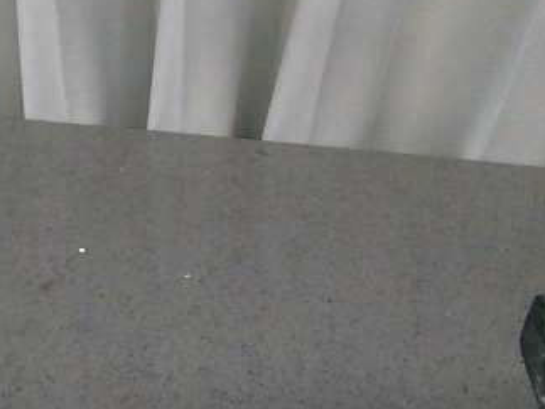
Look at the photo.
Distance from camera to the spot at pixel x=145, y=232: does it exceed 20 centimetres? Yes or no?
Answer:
yes
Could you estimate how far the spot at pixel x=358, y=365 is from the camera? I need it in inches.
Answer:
18.0 inches
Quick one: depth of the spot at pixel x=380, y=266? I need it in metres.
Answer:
0.548 metres
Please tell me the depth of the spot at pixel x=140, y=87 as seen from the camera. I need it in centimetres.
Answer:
69.2 centimetres
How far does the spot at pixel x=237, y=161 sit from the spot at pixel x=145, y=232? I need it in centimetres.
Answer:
14.8 centimetres
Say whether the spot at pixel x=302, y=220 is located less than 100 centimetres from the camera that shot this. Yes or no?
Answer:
yes
